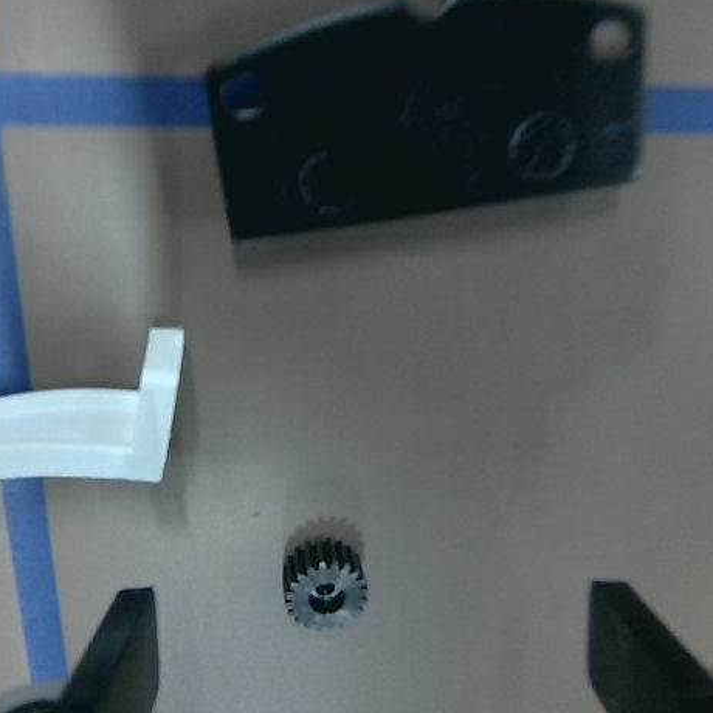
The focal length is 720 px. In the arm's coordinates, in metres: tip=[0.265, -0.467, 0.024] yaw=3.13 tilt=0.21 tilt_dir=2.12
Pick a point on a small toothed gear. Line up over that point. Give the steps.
Small toothed gear: pixel (324, 574)
Where the gripper would land: (348, 532)
Error right in the picture ≈ -0.007 m
Error up in the picture ≈ -0.006 m
Picture right, in the arm's axes = (cos(yaw), sin(yaw)) = (cos(3.13), sin(3.13)) = (-1.000, 0.012)
Picture up, in the arm's axes = (-sin(yaw), cos(yaw)) = (-0.012, -1.000)
Move = error right · picture right + error up · picture up = -0.007 · (-1.000, 0.012) + (-0.006) · (-0.012, -1.000) = (0.007, 0.006) m
New position = tip + move = (0.265, -0.467) + (0.007, 0.006) = (0.272, -0.461) m
Distance to move = √(0.007² + 0.006²) = 0.009 m
Lined up before moving (within 0.02 m)? 0.009 < 0.02, so yes
